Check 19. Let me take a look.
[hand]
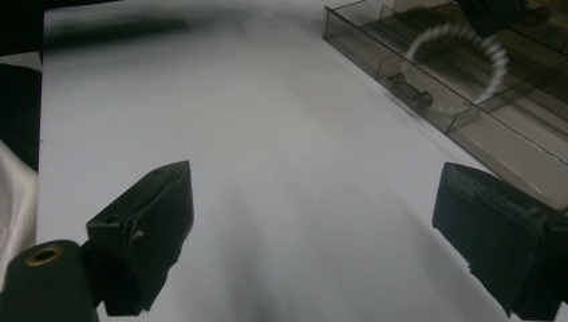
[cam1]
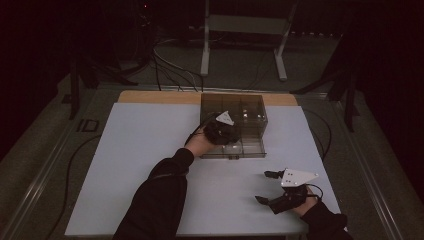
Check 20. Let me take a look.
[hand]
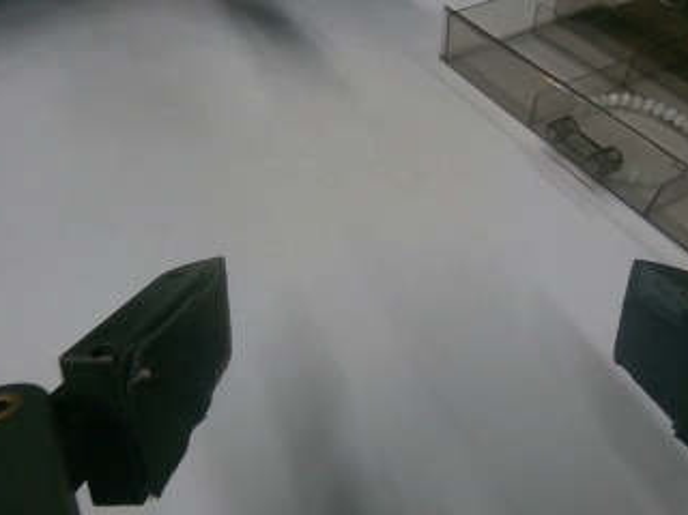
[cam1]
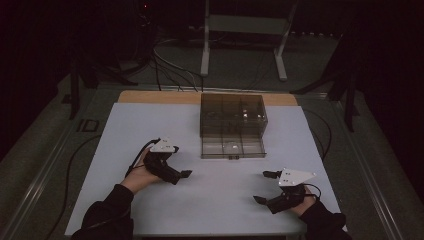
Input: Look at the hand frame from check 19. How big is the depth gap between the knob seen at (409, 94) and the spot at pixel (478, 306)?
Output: 3.0 inches
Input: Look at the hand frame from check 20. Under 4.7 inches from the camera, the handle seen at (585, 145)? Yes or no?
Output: no
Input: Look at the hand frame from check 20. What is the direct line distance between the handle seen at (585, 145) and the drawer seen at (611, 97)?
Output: 2.7 inches
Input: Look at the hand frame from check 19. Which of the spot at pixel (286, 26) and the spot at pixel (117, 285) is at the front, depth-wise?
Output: the spot at pixel (117, 285)
